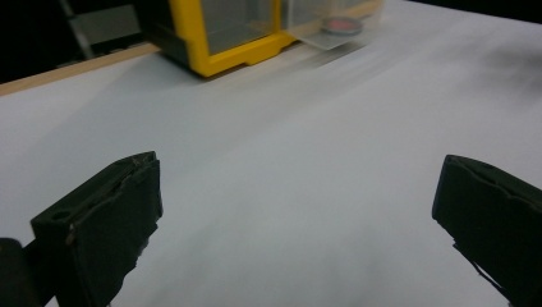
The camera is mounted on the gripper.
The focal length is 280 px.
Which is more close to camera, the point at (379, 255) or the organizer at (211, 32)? the point at (379, 255)
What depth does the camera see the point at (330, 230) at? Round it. ~7 inches
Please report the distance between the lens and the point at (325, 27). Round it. ~13 inches
